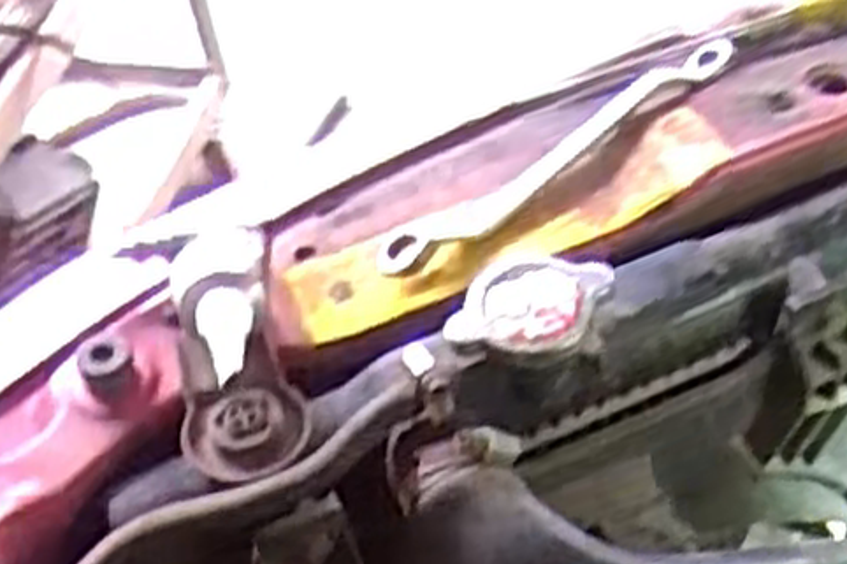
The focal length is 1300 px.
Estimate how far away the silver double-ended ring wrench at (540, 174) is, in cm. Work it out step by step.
Edge pixels: (377, 271), (736, 47)
Actual size across the view: about 17.8 cm
Size in pixels = sqrt((736 - 377)^2 + (271 - 47)^2) = 423 px
Distance from the camera = focal length * actual size / size in pixels = 1300 * 17.8 / 423 = 54.7 cm
